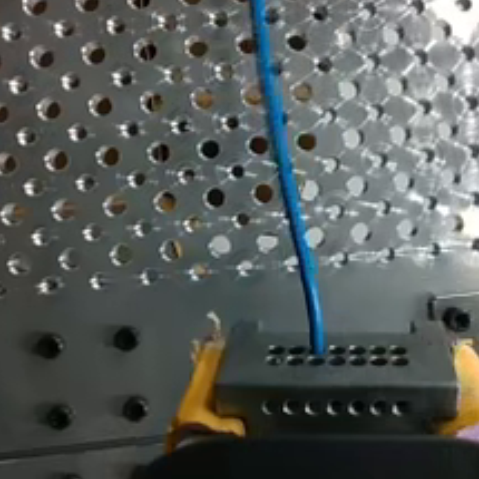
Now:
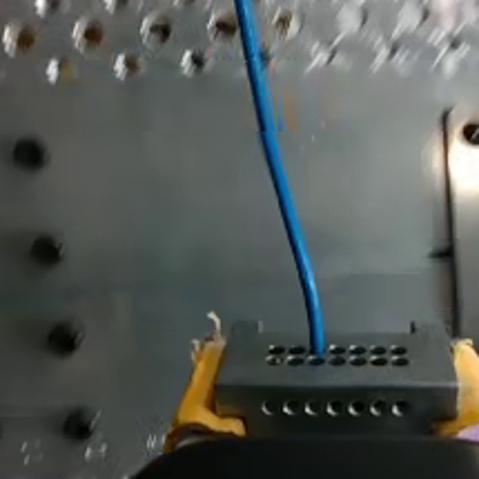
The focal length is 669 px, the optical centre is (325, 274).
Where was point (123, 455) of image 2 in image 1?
out of view
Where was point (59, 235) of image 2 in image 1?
[137, 393]
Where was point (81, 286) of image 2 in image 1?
[151, 431]
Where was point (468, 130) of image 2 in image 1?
[448, 313]
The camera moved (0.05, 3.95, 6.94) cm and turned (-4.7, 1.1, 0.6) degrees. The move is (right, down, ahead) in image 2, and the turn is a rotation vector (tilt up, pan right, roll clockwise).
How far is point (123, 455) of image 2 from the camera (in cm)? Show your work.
In image 1: out of view, so can't triangulate
Estimated depth ≈ 22.7 cm
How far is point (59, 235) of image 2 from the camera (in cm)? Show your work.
In image 1: (137, 393)
Lens distortion: small
With the camera's turn undone = (137, 393) rotated by (4.7, -1.1, -0.6) degrees = (126, 340)
Disparity in y = 340 - 235 = 105 px
Pixels from centre = 340 - 274 = 66 px
Depth = (focal length * move down - pixels from centre * move ahead) / disparity = (669 * 3.95 - 66 * 6.94) / 105 = (2642.55 - 458.04) / 105 = 2184.51 / 105 = 20.8 cm
